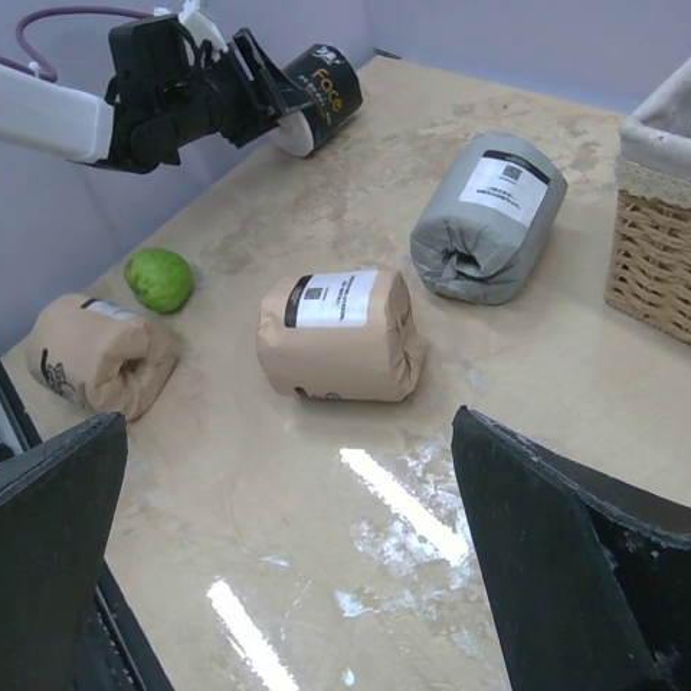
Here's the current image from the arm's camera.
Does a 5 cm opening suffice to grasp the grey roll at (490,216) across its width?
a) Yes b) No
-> b
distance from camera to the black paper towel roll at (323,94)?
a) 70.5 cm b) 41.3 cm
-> a
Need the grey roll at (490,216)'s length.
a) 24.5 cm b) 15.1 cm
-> b
